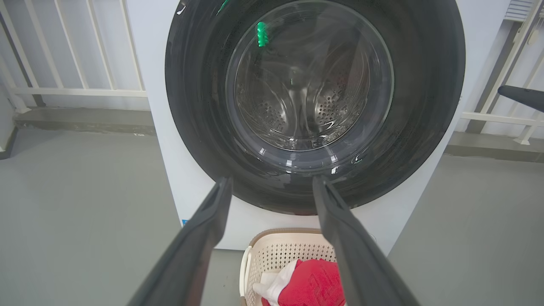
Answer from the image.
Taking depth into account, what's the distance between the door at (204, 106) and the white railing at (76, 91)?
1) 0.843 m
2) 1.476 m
2
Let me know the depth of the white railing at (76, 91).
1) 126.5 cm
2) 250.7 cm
1
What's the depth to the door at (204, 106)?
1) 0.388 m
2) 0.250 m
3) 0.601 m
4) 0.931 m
1
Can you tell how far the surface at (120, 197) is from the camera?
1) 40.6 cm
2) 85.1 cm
2
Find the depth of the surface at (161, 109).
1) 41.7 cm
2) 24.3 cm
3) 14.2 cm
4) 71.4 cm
1
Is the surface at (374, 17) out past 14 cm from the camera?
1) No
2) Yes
2
